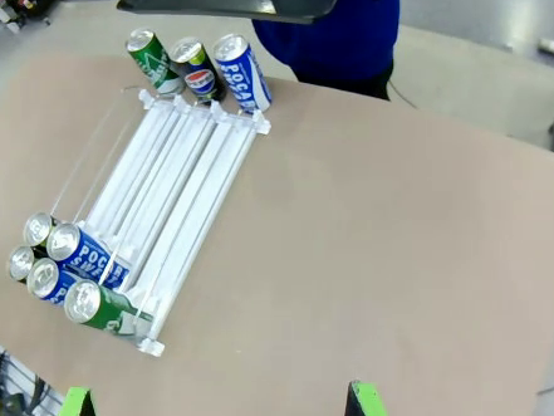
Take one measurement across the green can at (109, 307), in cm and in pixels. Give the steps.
Actual span ≈ 4.7 cm
Edges: (100, 329), (116, 293)
Apparent span = √((116 - 100)² + (329 - 293)²) = 39 px
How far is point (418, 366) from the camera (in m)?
0.497
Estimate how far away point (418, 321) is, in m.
0.515
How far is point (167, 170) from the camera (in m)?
0.704
